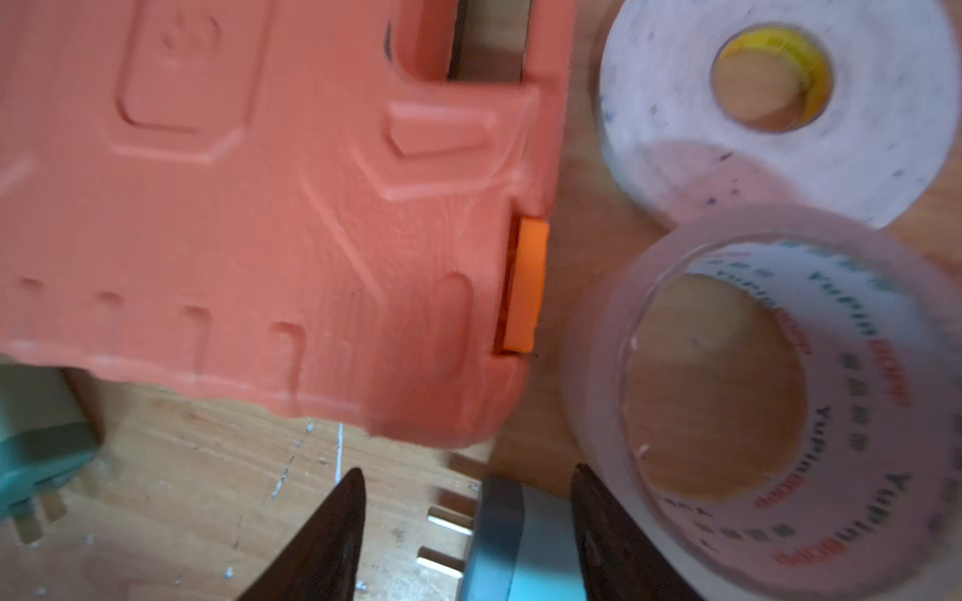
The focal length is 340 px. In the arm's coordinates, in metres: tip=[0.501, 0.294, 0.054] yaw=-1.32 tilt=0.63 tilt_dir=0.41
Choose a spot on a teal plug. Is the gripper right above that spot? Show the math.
Teal plug: pixel (499, 546)
Going straight down, the gripper lands at: (482, 449)
Error right in the picture ≈ 0.007 m
Error up in the picture ≈ -0.019 m
Picture right, in the arm's axes = (cos(yaw), sin(yaw)) = (cos(-1.32), sin(-1.32)) = (0.248, -0.969)
Picture up, in the arm's axes = (-sin(yaw), cos(yaw)) = (0.969, 0.248)
Move = error right × picture right + error up × picture up = 0.007 × (0.248, -0.969) + (-0.019) × (0.969, 0.248) = (-0.017, -0.011) m
New position = tip + move = (0.501, 0.294) + (-0.017, -0.011) = (0.484, 0.283) m
Length of the move = √((-0.017)² + (-0.011)²) = 0.02025 m
Lined up (within 0.02 m)? 0.02025 ≥ 0.02, so no
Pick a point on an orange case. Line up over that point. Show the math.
Orange case: pixel (260, 209)
Going straight down, the gripper lands at: (482, 449)
Error right in the picture ≈ -0.053 m
Error up in the picture ≈ 0.069 m
Picture right, in the arm's axes = (cos(yaw), sin(yaw)) = (cos(-1.32), sin(-1.32)) = (0.248, -0.969)
Picture up, in the arm's axes = (-sin(yaw), cos(yaw)) = (0.969, 0.248)
Move = error right × picture right + error up × picture up = -0.053 × (0.248, -0.969) + 0.069 × (0.969, 0.248) = (0.054, 0.068) m
New position = tip + move = (0.501, 0.294) + (0.054, 0.068) = (0.555, 0.362) m
Length of the move = √(0.054² + 0.068²) = 0.087 m
Already lined up (within 0.02 m)? 0.087 ≥ 0.02, so no
